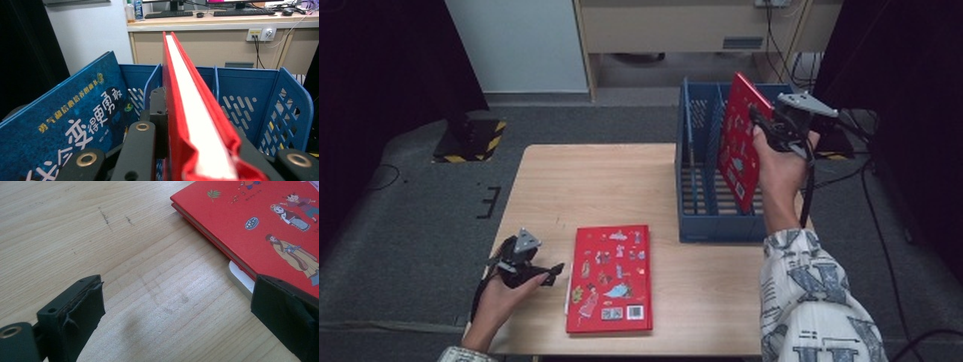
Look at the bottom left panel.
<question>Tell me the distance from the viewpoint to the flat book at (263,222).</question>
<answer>133 millimeters</answer>
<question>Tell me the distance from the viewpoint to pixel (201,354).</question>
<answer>115 millimeters</answer>
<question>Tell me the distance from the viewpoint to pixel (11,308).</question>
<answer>140 millimeters</answer>
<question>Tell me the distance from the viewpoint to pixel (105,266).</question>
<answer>151 millimeters</answer>
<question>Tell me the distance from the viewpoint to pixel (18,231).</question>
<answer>178 millimeters</answer>
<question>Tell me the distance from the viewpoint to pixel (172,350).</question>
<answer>117 millimeters</answer>
